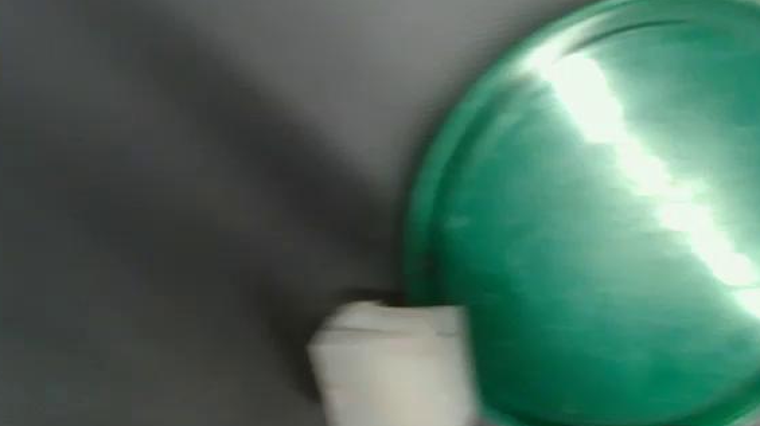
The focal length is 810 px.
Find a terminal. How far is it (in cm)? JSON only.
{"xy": [392, 376], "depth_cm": 14.3}
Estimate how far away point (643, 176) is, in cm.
14.6
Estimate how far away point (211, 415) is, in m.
0.16
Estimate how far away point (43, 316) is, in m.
0.15
